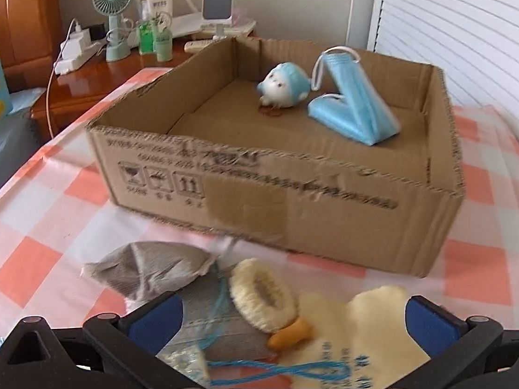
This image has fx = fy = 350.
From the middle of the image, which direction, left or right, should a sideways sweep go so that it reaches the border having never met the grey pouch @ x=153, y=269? Right
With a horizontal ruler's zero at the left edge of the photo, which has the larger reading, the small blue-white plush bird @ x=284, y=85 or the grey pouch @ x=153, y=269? The small blue-white plush bird
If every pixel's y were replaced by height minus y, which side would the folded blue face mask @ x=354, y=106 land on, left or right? Right
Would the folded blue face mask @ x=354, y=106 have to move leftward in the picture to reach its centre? Yes
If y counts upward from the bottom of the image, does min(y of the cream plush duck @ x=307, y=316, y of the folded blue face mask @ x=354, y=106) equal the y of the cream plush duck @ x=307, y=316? Yes
